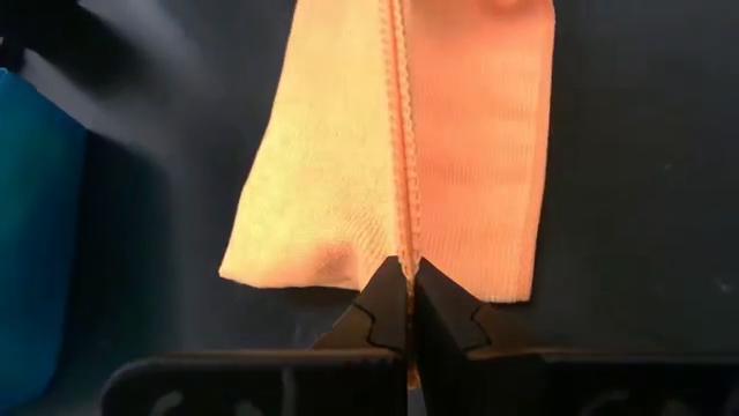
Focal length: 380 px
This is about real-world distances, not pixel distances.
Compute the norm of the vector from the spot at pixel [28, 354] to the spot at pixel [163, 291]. ~0.095 m
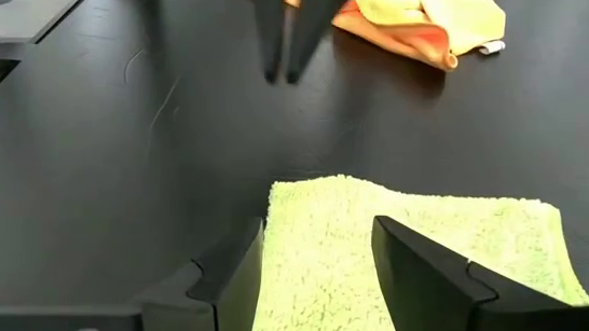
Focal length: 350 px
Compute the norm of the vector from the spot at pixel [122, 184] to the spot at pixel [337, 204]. ~0.121 m
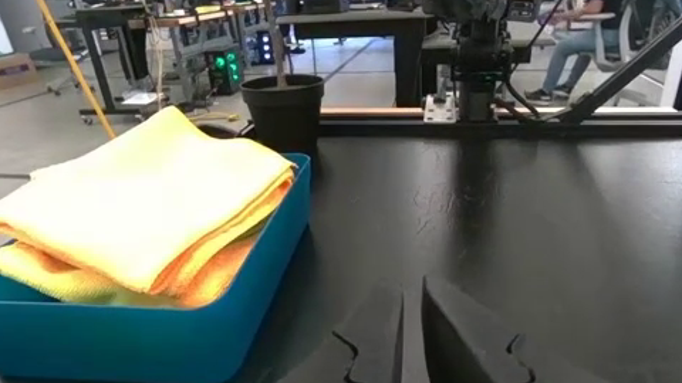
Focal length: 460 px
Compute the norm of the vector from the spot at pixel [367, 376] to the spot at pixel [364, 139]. ~0.678 m
